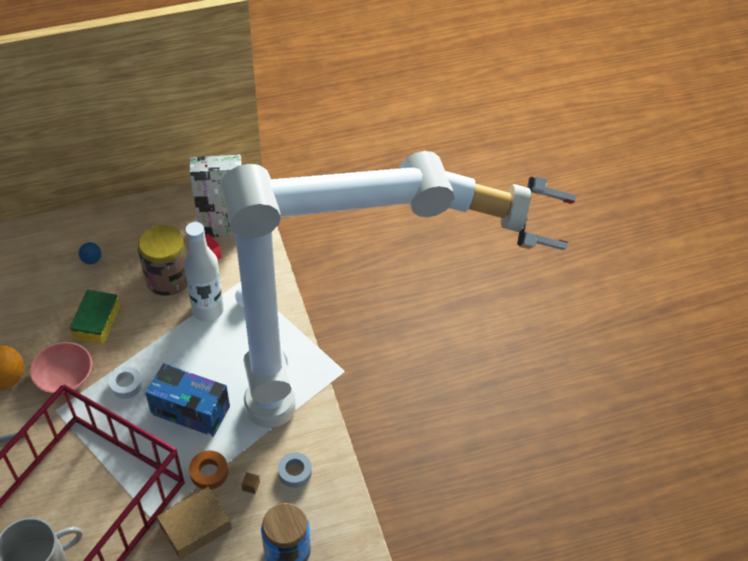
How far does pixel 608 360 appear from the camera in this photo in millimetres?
2900

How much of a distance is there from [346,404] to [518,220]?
126.6 centimetres

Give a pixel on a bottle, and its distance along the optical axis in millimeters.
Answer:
(202,276), 1877 millimeters

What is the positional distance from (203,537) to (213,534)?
0.068ft

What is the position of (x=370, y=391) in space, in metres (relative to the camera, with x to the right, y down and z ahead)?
(-0.009, 0.293, 2.821)

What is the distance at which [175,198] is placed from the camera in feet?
7.12

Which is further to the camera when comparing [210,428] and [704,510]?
[704,510]

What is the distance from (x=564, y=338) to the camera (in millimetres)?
2940

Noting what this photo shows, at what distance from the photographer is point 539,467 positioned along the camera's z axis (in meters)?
2.70

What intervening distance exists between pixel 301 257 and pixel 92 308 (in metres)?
1.19

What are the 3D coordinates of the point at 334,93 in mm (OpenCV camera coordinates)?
(-131, -615, 3518)

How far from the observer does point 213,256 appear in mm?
1884

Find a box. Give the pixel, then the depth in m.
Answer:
(211,193), 2.010 m

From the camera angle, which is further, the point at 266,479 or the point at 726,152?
the point at 726,152

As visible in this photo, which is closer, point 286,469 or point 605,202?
point 286,469

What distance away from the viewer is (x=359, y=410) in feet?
9.13

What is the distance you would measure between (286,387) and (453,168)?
5.533 feet

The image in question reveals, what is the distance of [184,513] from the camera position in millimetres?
1714

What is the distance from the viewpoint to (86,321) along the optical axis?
1.94 m
